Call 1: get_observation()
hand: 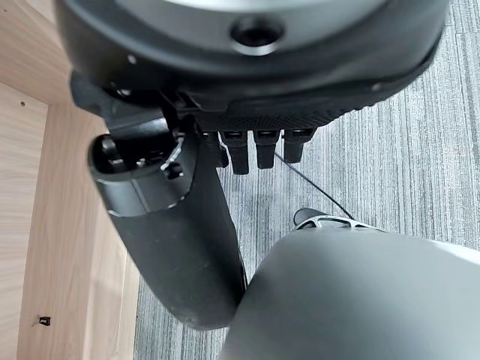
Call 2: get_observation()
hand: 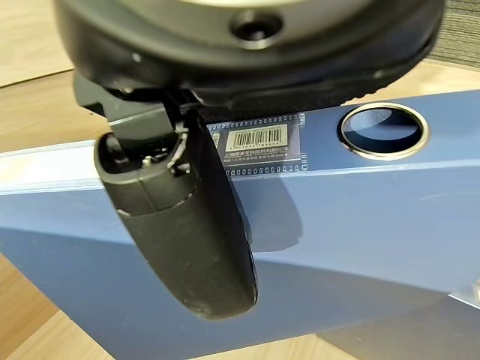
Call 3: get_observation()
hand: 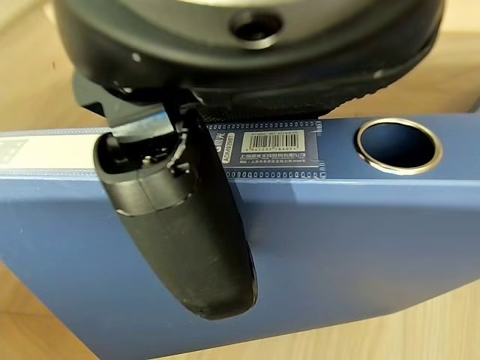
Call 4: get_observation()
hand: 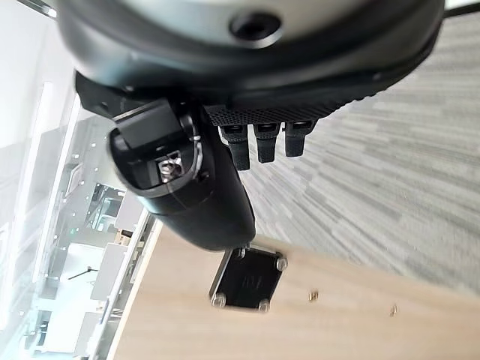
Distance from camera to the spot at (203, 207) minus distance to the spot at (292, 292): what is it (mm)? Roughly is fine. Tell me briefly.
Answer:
-84 mm, approximately.
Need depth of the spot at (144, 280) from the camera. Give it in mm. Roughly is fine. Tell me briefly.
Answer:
118 mm.
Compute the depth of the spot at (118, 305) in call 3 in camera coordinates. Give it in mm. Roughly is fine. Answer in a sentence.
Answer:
I'd say 149 mm.
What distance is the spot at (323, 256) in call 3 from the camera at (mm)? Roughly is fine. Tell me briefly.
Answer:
Roughly 106 mm from the viewpoint.
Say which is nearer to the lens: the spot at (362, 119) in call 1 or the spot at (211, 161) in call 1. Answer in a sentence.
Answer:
The spot at (211, 161) in call 1 is closer.
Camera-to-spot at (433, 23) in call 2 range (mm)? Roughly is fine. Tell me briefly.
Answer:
Close to 42 mm.
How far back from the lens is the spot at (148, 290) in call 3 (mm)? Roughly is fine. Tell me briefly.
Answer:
135 mm from the camera.
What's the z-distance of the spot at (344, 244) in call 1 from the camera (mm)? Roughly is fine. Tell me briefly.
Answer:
About 113 mm from the camera.
